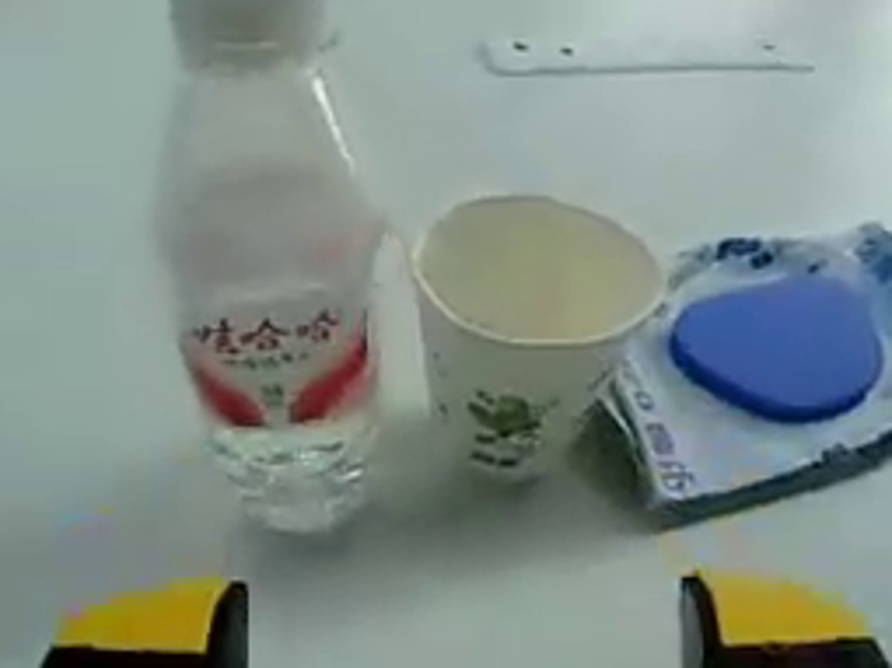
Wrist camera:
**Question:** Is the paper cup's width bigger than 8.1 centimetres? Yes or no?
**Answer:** no

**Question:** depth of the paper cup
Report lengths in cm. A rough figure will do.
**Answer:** 24

